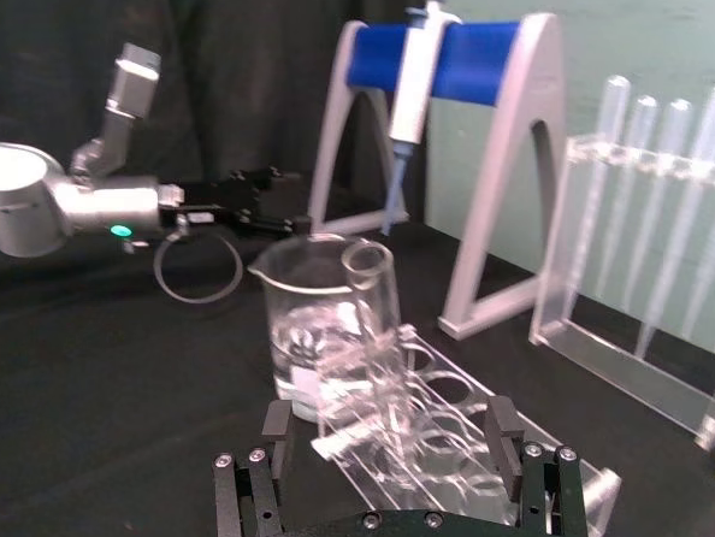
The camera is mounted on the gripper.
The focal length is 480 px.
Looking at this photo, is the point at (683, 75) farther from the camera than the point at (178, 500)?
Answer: yes
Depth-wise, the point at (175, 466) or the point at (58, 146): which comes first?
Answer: the point at (175, 466)
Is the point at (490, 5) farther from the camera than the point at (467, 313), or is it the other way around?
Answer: the point at (490, 5)
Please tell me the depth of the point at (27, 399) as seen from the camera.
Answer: 381 millimeters
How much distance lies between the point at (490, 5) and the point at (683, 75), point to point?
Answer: 362 millimeters
